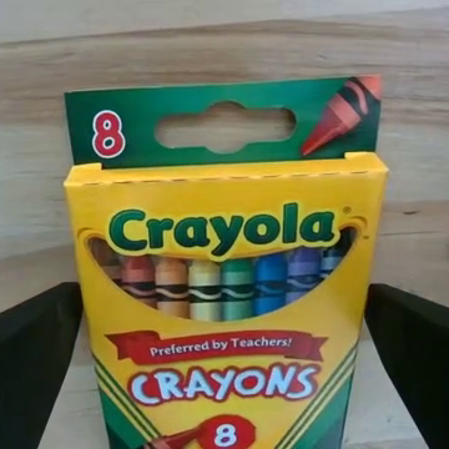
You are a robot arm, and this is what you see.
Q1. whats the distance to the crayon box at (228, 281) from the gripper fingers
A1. About 18 millimeters

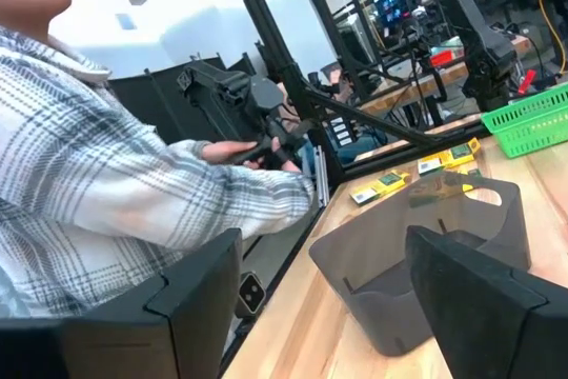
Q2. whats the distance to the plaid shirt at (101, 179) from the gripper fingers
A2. About 337 millimeters

